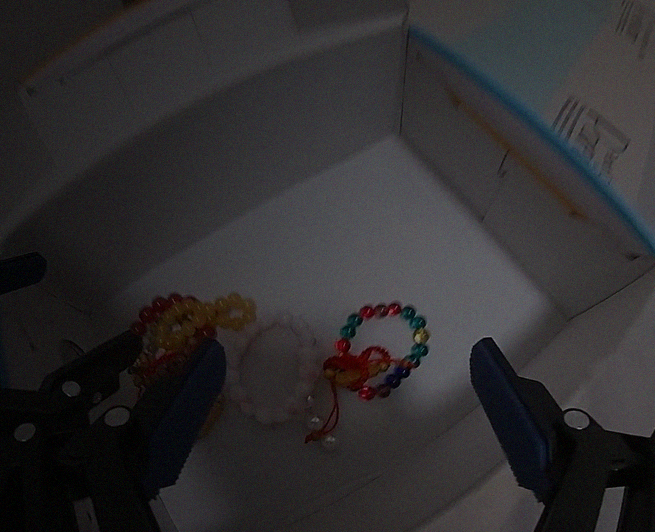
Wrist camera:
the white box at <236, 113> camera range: 8.4 inches.
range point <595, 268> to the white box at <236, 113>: 9.8 inches.
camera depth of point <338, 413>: 8.9 inches.
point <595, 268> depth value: 7.2 inches.
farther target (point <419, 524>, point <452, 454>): Point <452, 454>.
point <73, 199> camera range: 7.4 inches.
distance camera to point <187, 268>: 11.0 inches.
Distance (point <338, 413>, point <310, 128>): 8.0 inches.
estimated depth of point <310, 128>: 10.2 inches.
